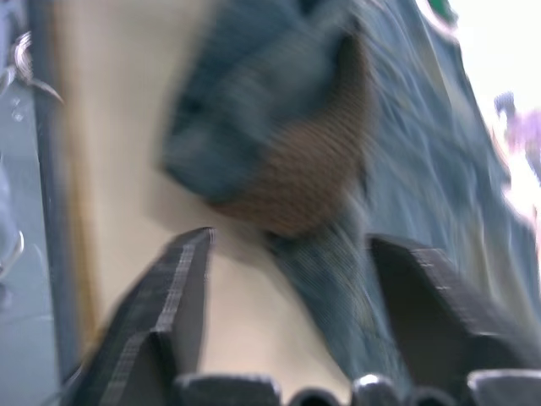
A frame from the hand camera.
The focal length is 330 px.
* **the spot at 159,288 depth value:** 6.5 centimeters.
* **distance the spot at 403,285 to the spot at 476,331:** 2.2 centimeters.
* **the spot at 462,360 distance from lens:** 6.2 centimeters.
